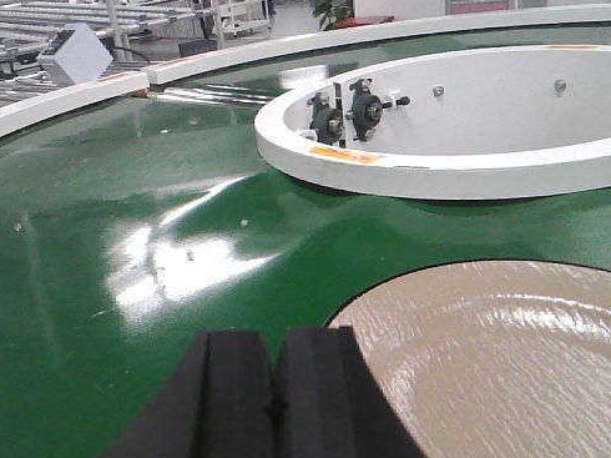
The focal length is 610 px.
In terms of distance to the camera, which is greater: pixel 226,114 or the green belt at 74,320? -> pixel 226,114
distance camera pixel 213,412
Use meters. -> 0.095
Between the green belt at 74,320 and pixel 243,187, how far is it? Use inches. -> 11.1
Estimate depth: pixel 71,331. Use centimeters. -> 45.2
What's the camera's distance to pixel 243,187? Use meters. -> 0.701
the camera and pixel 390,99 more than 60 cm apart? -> yep
